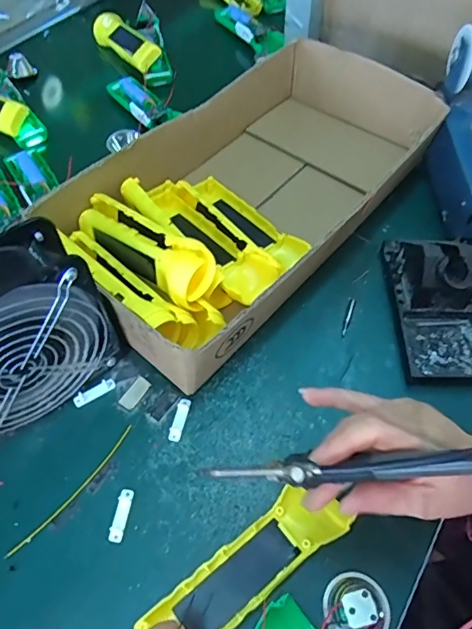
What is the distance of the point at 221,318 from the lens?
41.1cm

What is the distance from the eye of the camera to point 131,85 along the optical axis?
673mm

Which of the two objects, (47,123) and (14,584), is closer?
(14,584)

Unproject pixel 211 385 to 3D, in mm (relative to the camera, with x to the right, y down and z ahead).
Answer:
(-22, 64, 428)

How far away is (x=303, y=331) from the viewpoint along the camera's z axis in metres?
0.462

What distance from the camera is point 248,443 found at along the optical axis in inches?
15.68

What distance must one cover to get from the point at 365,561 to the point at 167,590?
14.3cm

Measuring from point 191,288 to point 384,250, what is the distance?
22.2 centimetres

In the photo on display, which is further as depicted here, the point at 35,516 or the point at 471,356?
the point at 471,356

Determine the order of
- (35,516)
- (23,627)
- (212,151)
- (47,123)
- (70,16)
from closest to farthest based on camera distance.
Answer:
1. (23,627)
2. (35,516)
3. (212,151)
4. (70,16)
5. (47,123)

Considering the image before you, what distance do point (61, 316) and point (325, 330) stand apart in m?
0.244

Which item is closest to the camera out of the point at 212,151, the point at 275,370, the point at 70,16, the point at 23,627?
the point at 23,627

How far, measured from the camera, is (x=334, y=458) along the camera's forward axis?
0.272 m

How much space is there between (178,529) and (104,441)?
98 mm

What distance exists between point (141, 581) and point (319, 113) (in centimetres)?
58.4

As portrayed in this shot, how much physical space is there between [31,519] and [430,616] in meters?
0.331

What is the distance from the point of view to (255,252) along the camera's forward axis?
1.465 feet

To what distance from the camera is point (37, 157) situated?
0.604m

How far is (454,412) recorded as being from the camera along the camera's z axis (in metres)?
0.423

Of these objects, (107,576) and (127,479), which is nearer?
(107,576)

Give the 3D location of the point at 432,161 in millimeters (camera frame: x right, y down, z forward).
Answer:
(235, -184, 572)

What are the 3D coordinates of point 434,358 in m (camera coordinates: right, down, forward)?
(0.181, 0.040, 0.437)

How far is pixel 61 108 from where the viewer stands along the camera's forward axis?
98.9 cm
